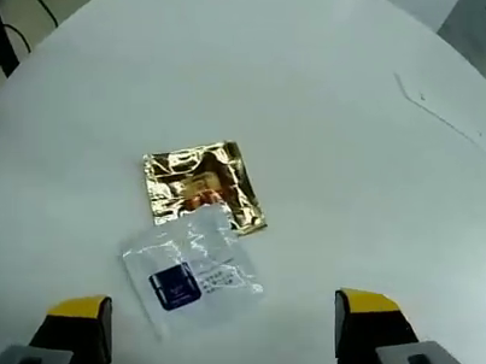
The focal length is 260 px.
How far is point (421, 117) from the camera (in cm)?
25.4
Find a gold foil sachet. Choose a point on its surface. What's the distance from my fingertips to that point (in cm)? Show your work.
Where the fingertips would meet: at (219, 276), depth ≈ 12.4 cm
Gold foil sachet: at (186, 178), depth ≈ 16.6 cm
Forward = object depth - fingertip depth = 16.6 - 12.4 = 4.2 cm
Right of the fingertips ≈ -2.2 cm
Down from the fingertips ≈ -5.0 cm
Distance = √(forward² + right² + down²) = √(4.2² + (-2.2)² + (-5.0)²) = 6.9 cm
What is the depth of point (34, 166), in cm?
15.4
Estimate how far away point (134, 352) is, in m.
0.114
